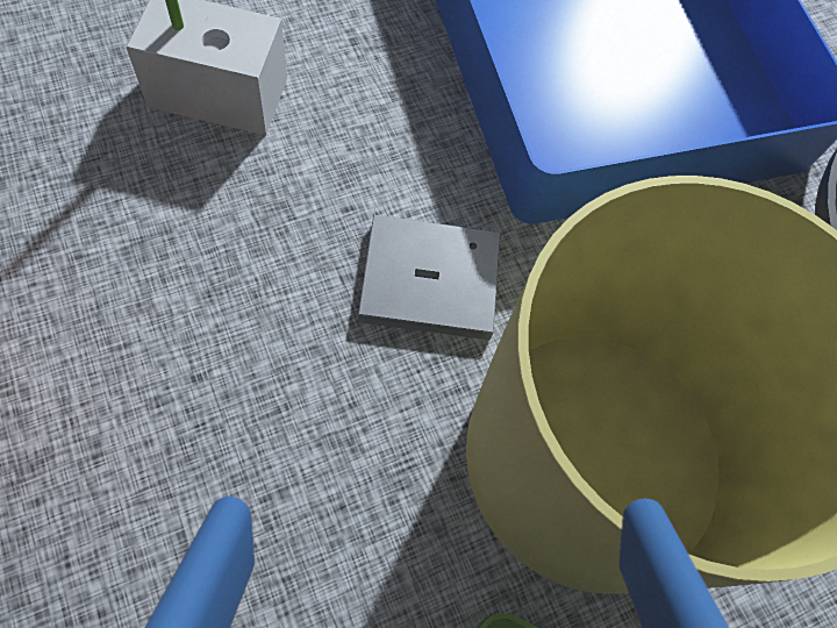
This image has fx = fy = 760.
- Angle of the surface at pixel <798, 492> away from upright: 2°
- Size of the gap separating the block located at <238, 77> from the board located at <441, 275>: 81 millimeters
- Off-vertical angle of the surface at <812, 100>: 0°
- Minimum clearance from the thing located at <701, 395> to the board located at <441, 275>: 13 millimeters
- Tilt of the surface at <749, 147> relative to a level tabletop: 90°
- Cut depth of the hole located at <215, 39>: 6 millimeters
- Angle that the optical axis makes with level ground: 66°
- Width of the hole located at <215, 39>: 14 millimeters
